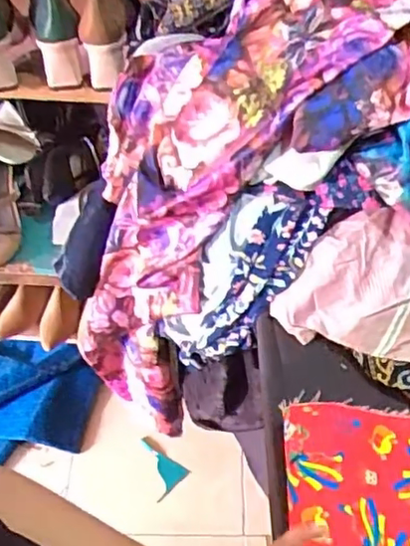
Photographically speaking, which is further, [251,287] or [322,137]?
[251,287]

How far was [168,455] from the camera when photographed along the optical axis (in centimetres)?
144.4

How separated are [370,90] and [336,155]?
0.06 m

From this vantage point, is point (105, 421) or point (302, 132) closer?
point (302, 132)

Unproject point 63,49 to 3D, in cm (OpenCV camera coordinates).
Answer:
(-19.4, -30.5, 89.0)

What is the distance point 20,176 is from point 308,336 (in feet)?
2.35

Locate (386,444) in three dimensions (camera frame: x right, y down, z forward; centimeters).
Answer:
(14.7, 13.8, 48.7)

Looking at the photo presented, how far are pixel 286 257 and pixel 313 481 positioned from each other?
21.7 cm

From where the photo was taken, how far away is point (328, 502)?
17.46 inches

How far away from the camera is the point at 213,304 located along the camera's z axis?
0.65 metres

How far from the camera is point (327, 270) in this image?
22.89 inches

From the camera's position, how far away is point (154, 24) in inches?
30.05

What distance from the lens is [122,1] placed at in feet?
3.08

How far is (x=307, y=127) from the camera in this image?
0.54m

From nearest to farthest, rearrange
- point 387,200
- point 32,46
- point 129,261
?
point 387,200, point 129,261, point 32,46

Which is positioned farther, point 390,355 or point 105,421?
point 105,421

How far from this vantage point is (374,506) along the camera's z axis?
17.77 inches

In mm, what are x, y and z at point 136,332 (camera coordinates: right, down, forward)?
(-91, 81, 827)

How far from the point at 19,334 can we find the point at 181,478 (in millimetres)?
503

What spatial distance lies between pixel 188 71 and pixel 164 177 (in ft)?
0.39

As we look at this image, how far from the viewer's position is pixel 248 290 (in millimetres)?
612

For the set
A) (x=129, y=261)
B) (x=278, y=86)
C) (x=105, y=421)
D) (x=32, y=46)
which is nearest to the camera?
(x=278, y=86)

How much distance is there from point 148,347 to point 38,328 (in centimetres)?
65.8
